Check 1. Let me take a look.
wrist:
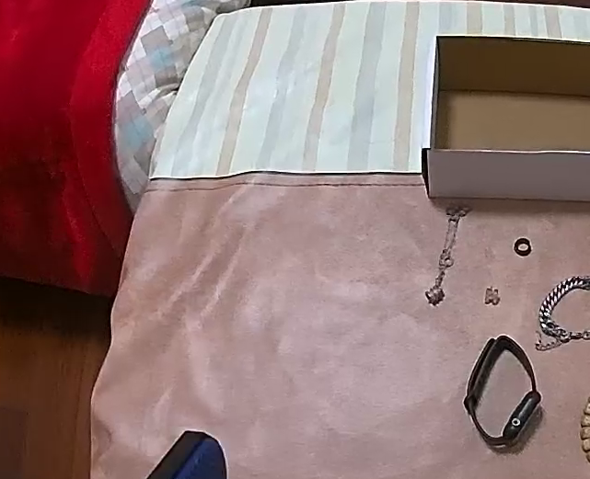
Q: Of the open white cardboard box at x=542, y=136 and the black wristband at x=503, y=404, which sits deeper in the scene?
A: open white cardboard box
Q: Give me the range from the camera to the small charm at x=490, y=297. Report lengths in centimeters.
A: 39.0
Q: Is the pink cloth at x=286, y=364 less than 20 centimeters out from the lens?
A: No.
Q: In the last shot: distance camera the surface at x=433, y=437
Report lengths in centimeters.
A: 36.0
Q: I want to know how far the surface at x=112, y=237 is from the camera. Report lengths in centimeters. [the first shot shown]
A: 62.4
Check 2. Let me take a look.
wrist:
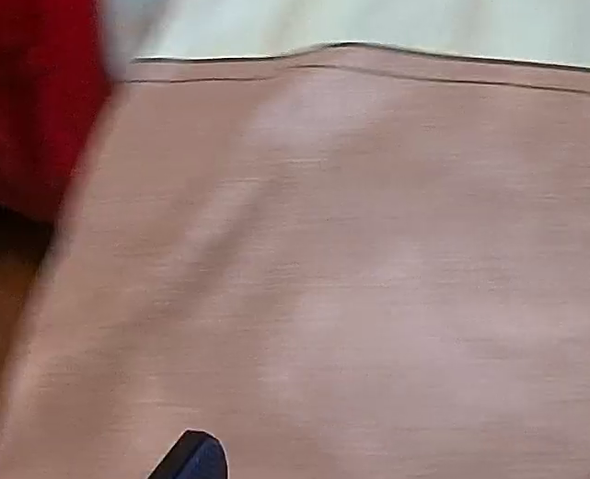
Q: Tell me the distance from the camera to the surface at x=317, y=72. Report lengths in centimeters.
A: 20.9
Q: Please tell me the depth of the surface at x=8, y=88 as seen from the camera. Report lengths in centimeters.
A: 38.4
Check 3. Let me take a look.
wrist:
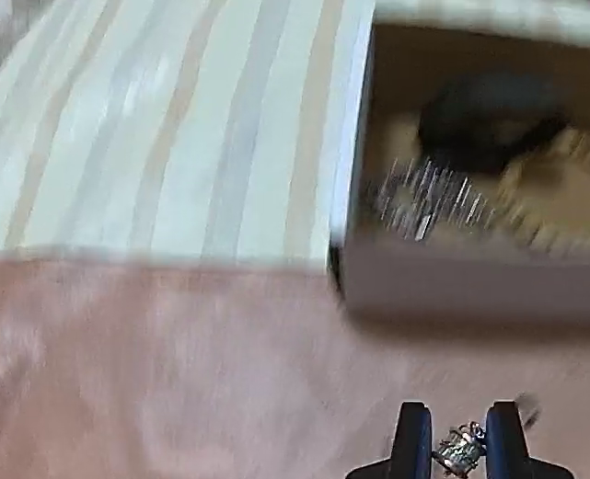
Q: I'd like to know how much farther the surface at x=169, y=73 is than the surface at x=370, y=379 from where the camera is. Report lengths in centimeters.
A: 9.3
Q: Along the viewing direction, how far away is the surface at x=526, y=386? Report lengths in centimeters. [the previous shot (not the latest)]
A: 13.7
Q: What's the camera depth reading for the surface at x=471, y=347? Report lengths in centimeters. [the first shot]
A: 38.0
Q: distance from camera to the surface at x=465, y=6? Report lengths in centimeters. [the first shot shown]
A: 53.0
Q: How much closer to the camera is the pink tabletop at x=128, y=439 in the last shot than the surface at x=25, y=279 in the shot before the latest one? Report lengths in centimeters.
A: 65.0
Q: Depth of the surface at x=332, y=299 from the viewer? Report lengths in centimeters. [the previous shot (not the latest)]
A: 17.0
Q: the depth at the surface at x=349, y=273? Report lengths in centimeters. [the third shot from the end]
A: 42.9
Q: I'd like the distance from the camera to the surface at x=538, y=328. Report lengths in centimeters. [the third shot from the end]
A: 37.3
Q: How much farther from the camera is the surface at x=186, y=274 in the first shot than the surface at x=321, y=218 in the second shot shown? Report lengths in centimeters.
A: 27.9
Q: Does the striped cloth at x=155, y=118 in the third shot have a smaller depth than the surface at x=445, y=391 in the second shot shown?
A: No.
